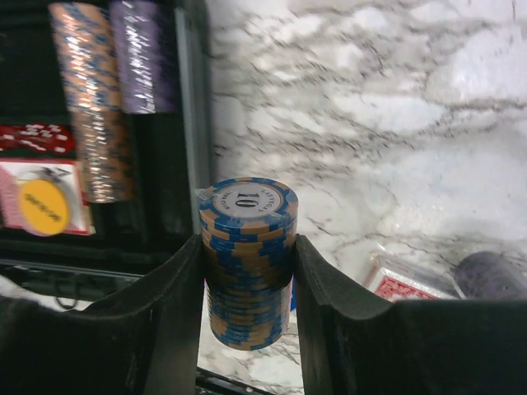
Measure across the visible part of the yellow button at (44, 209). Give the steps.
Physical size ~ 4.7 cm
Opposite edges: (35, 180), (53, 234)
Size in pixels = sqrt((53 - 35)**2 + (234 - 180)**2) = 57 px
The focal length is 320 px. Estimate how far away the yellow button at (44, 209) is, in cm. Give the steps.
Depth = focal length * physical size / size in pixels = 320 * 4.7 / 57 = 26.4 cm
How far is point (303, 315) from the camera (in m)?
0.094
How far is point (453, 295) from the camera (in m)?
0.243
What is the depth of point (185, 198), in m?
0.266
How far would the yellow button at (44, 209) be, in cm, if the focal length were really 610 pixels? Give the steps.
Depth = focal length * physical size / size in pixels = 610 * 4.7 / 57 = 50.3 cm
